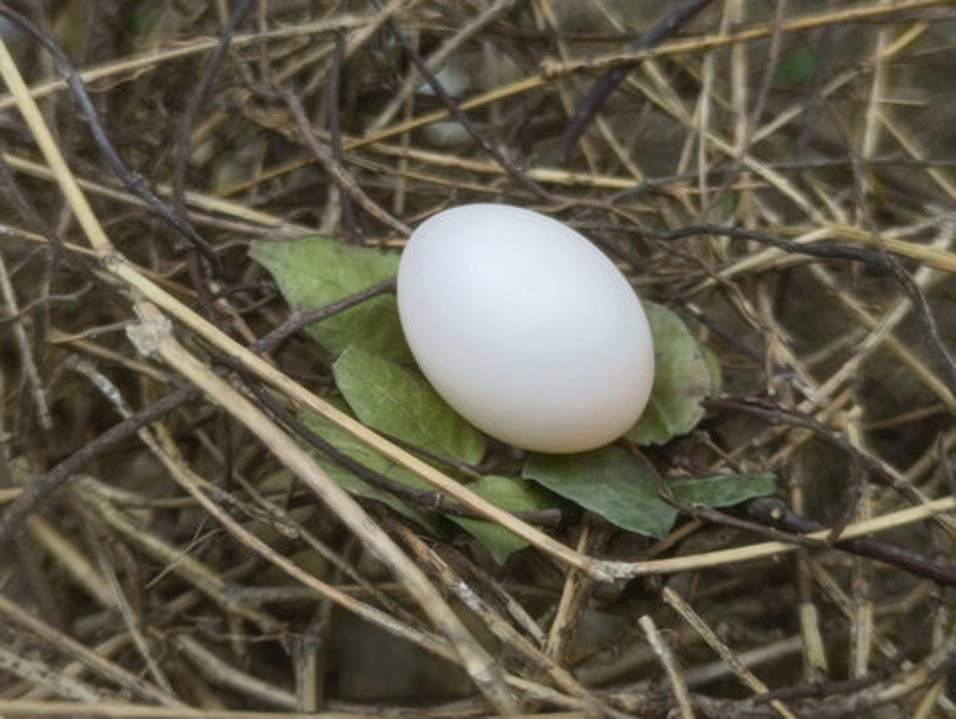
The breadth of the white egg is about 3 centimetres.
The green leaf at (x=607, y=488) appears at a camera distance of 21 centimetres.
